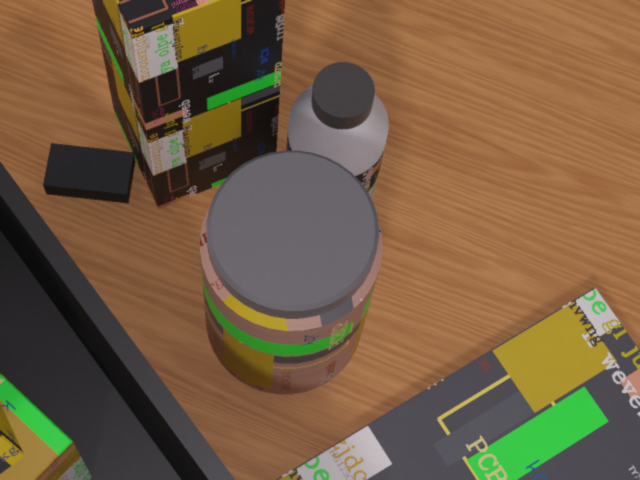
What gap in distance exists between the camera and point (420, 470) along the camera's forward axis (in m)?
0.683

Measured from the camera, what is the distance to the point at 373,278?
1.997ft

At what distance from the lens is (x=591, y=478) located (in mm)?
686

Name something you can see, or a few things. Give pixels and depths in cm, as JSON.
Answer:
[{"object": "jar", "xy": [288, 270], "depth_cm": 58.8}]

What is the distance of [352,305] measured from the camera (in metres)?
0.603

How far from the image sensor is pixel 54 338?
0.710 metres

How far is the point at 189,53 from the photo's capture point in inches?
23.62

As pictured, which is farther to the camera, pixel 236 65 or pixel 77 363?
pixel 77 363

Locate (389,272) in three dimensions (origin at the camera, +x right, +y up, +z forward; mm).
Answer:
(38, -18, 736)

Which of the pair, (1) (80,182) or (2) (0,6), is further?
(2) (0,6)

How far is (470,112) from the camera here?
2.542 feet

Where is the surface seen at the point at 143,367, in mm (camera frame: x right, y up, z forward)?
(-77, -56, 586)

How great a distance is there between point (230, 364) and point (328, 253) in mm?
123

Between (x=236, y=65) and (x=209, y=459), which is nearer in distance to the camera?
(x=209, y=459)

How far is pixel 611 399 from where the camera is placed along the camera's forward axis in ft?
2.303

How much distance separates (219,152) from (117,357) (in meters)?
0.156

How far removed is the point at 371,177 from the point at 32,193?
191mm
